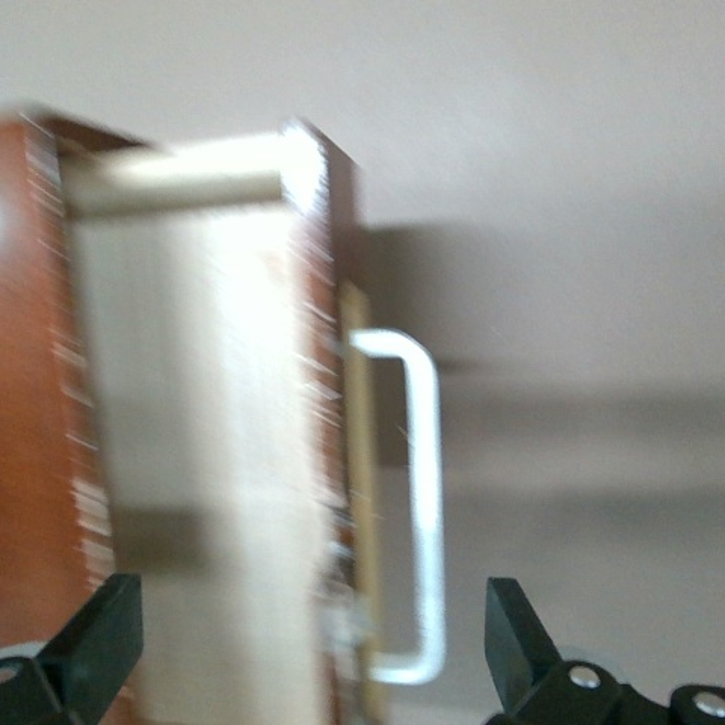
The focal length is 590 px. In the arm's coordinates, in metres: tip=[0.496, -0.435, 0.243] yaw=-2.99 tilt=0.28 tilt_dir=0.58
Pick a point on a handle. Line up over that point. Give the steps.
Handle: pixel (413, 668)
Where the gripper would land: (429, 386)
Gap right in the image ~ 0.013 m (measured parallel to the ground, though from here the point appears left of the landing spot)
Gap up in the image ~ -0.098 m
Image right, in the arm's axes = (cos(yaw), sin(yaw)) = (cos(-2.99), sin(-2.99)) = (-0.989, -0.151)
Image up, in the arm's axes = (-sin(yaw), cos(yaw)) = (0.151, -0.989)
Move = gap right * image right + gap up * image up = 0.013 * (-0.989, -0.151) + (-0.098) * (0.151, -0.989) = (-0.028, 0.095) m
Goal = tip + move = (0.496, -0.435) + (-0.028, 0.095) = (0.468, -0.340) m
Length of the move = sqrt((-0.028)**2 + 0.095**2) = 0.099 m
Lined up already (within 0.02 m)? 0.099 >= 0.02, so no
